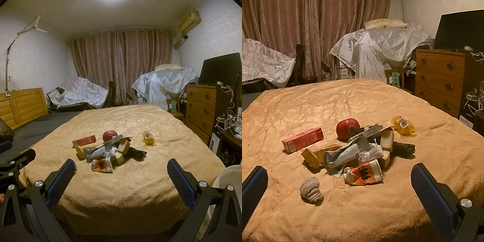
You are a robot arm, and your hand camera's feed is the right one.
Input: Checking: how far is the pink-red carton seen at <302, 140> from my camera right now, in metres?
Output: ~0.524 metres
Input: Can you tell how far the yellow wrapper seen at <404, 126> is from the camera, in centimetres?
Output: ~54.3 centimetres
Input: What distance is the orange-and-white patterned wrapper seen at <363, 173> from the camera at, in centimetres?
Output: ~38.2 centimetres
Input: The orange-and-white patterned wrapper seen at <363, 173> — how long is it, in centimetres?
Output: ~8.7 centimetres
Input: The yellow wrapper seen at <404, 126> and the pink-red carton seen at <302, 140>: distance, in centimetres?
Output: ~32.8 centimetres
